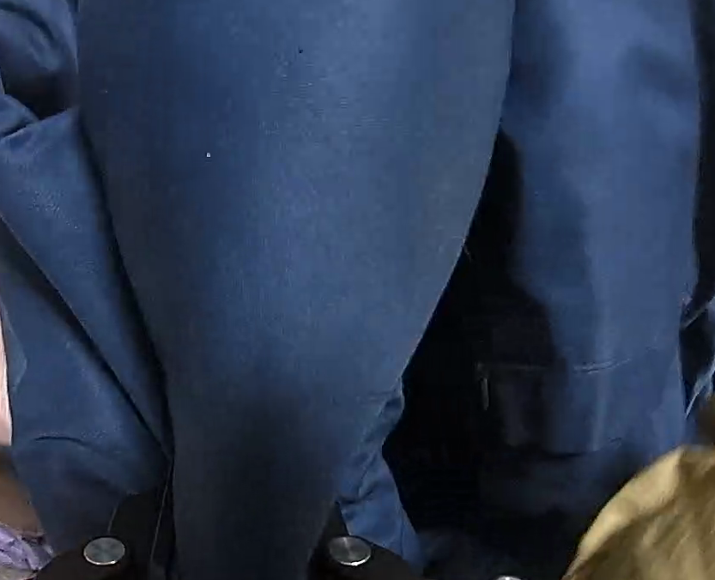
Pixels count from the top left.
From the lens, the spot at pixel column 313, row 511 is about 8cm away.
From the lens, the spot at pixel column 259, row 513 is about 7cm away.
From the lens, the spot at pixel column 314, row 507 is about 8cm away.
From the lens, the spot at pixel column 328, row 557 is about 8cm away.
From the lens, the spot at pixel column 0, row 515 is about 54cm away.
